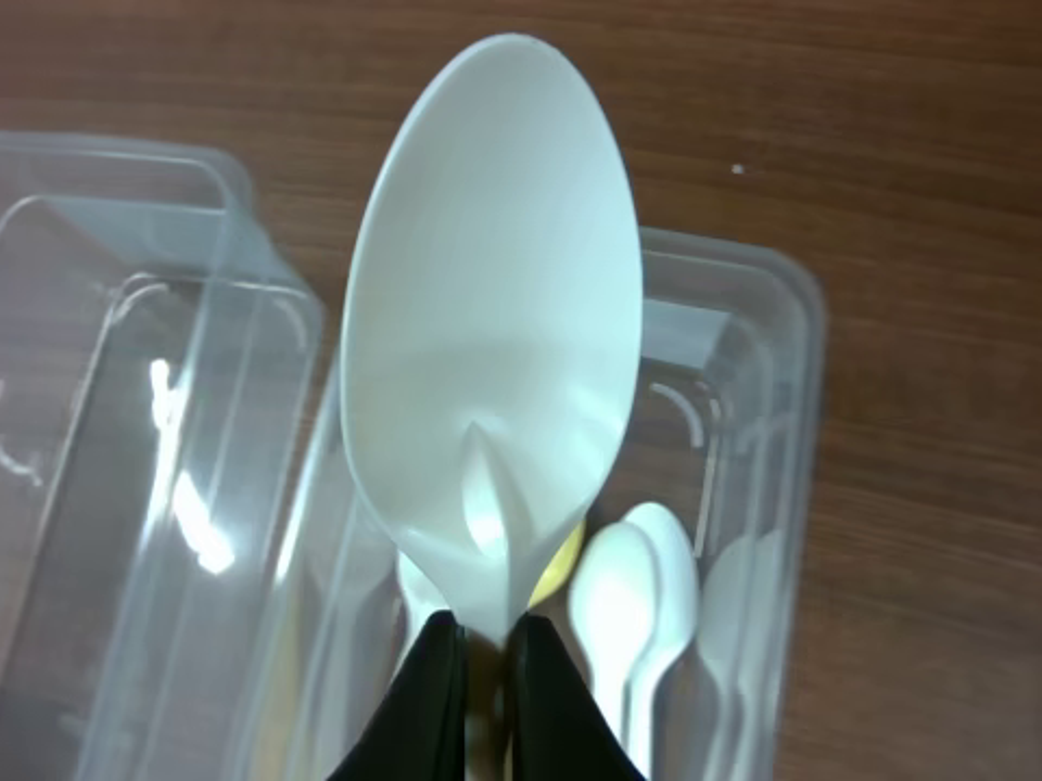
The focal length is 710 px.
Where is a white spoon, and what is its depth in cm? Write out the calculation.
Position in the image: (613, 599)
Opposite edges: (576, 633), (652, 633)
Span in pixels = 652 - 576 = 76 px
True span ≈ 2.9 cm
Distance from the camera = focal length * true span / span in pixels = 710 * 2.9 / 76 = 27.1 cm
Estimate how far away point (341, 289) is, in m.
0.323
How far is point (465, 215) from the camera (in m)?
0.126
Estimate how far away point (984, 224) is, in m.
0.289
